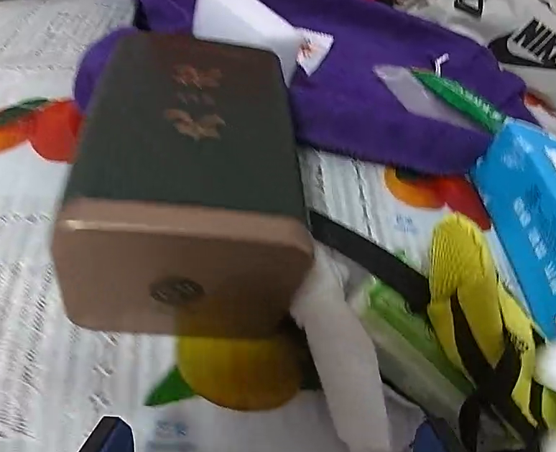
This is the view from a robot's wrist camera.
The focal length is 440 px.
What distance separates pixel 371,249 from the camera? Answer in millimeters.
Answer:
Somewhere near 194mm.
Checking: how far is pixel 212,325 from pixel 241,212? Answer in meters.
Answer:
Estimated: 0.052m.
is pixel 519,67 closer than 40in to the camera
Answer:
yes
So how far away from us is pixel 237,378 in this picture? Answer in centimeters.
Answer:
15.9cm or so.
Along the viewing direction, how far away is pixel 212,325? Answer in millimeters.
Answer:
159mm from the camera.
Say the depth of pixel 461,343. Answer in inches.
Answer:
It's about 5.9in away.
